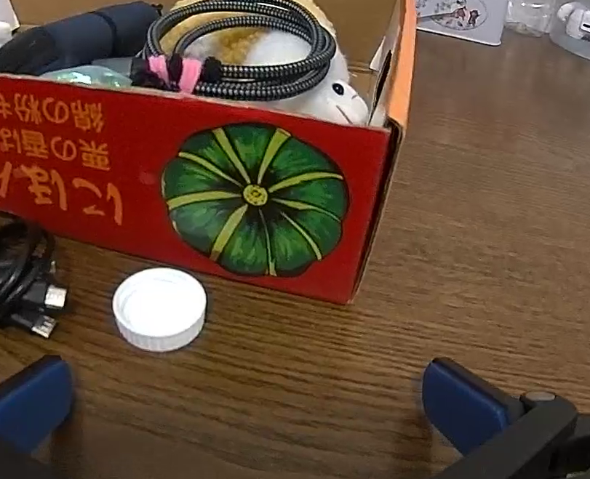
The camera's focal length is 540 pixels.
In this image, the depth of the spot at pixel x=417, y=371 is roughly 17.2 cm.
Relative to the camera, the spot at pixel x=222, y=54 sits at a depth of 28.1 cm.
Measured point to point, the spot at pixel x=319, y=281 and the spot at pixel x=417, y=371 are 4.5 cm apart.
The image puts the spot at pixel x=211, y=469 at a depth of 13.7 cm.
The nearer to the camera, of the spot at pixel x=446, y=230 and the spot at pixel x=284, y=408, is the spot at pixel x=284, y=408.
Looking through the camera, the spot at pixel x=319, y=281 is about 18.4 cm away.
